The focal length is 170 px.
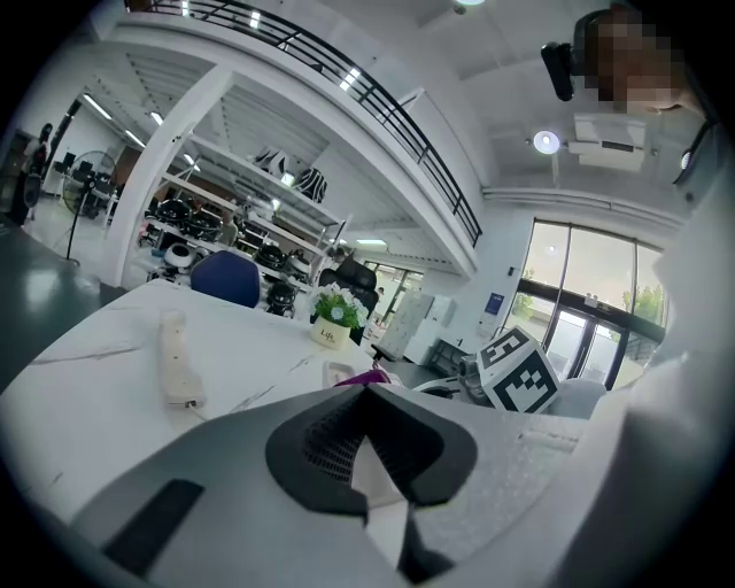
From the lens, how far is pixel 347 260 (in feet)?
4.138

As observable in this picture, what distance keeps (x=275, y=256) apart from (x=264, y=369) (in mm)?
1746

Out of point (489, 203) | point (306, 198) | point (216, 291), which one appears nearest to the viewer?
point (216, 291)

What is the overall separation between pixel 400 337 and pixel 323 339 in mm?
3809

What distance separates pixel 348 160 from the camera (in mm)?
2172

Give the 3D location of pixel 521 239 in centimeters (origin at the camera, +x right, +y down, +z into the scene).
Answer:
(346.5, -124.8, 296.4)

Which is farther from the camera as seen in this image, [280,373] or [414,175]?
[414,175]

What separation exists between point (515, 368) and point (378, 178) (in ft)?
7.920

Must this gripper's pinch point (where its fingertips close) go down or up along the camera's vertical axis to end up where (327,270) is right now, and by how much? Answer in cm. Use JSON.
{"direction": "up", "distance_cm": 23.5}

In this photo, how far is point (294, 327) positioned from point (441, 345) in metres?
3.744

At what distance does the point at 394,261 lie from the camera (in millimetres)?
5261

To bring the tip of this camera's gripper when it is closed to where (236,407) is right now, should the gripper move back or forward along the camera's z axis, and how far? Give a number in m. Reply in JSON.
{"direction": "forward", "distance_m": 0.064}

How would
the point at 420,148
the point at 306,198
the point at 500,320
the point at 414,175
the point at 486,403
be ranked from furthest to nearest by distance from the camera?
the point at 500,320, the point at 420,148, the point at 414,175, the point at 306,198, the point at 486,403

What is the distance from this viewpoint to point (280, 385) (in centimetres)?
26.4

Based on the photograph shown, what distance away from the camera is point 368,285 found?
1.353 meters

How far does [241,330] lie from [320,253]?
1606mm

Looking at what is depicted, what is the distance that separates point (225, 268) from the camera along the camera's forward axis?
88.3cm

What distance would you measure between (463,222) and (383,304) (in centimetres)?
312.1

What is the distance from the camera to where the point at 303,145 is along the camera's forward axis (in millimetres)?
2129

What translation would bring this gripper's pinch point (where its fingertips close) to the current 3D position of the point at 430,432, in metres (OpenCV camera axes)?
(0.020, 0.006, -0.049)

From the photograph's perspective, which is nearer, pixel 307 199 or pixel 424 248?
pixel 307 199

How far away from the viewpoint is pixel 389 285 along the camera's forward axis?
534.7 centimetres

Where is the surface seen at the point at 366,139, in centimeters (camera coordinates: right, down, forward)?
(2.4, -180.2, 159.9)

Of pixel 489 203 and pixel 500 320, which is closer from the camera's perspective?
pixel 500 320

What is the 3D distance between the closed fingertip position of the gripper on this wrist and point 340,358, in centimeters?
39.9

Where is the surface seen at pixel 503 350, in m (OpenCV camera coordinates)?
(0.141, 0.056, 0.145)

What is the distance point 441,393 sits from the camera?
0.193m
